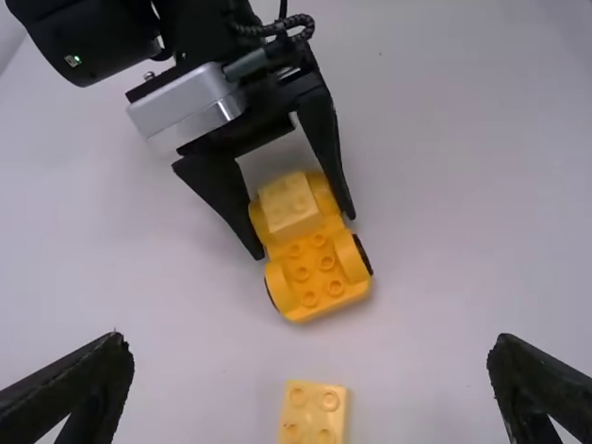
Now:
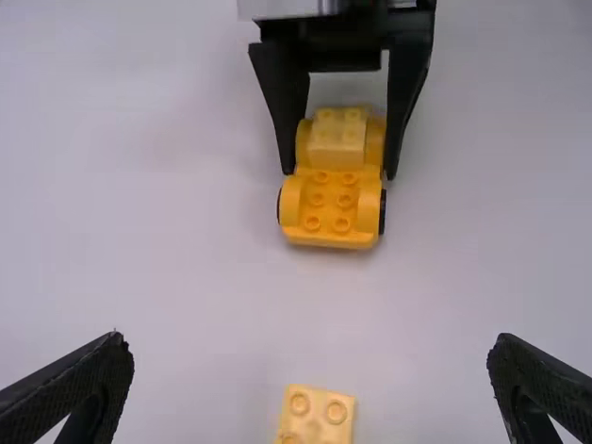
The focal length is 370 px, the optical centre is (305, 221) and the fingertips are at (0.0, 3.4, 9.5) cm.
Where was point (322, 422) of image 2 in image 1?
[318, 410]
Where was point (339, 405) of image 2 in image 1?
[332, 395]
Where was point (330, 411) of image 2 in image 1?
[325, 400]
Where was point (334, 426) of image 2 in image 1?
[329, 413]
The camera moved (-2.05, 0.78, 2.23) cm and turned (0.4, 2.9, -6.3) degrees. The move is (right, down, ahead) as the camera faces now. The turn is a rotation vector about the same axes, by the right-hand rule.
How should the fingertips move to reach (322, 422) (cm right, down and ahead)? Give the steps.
Match in image 1: (318, 410)
Lens distortion: small
Without the rotation = (318, 410) rotated by (-0.4, -2.9, 6.3) degrees = (278, 413)
Parallax in x = 278 - 322 = -44 px
Pixels from centre = 278 - 305 = -27 px
Depth = (focal length · move right - pixels from centre · move ahead) / parallax = (370 · (-2.05) - (-27) · 2.23) / (-44) = (-758.5 - (-60.21)) / (-44) = -698.29 / (-44) = 15.9 cm
Right of the camera = (x - centre x) · depth / focal length = (322 - 305) · 15.9 / 370 = 0.7 cm
Down from the camera = (y - centre y) · depth / focal length = (422 - 221) · 15.9 / 370 = 8.6 cm
Offset = (right, down, depth) - fingertips = (0.7, 8.6, 15.9) - (0.0, 3.4, 9.5) = (0.7, 5.2, 6.4) cm
Between the fingers? no
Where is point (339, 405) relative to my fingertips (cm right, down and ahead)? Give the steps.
Match in image 1: (332, 395)
Lens distortion: small
Without the rotation = (332, 395) rotated by (-0.4, -2.9, 6.3) degrees = (294, 399)
Parallax in x = 294 - 339 = -45 px
Pixels from centre = 294 - 305 = -11 px
Depth = (focal length · move right - pixels from centre · move ahead) / parallax = (370 · (-2.05) - (-11) · 2.23) / (-45) = (-758.5 - (-24.53)) / (-45) = -733.97 / (-45) = 16.3 cm
Right of the camera = (x - centre x) · depth / focal length = (339 - 305) · 16.3 / 370 = 1.5 cm
Down from the camera = (y - centre y) · depth / focal length = (405 - 221) · 16.3 / 370 = 8.1 cm
Offset = (right, down, depth) - fingertips = (1.5, 8.1, 16.3) - (0.0, 3.4, 9.5) = (1.5, 4.7, 6.8) cm
Between the fingers? no
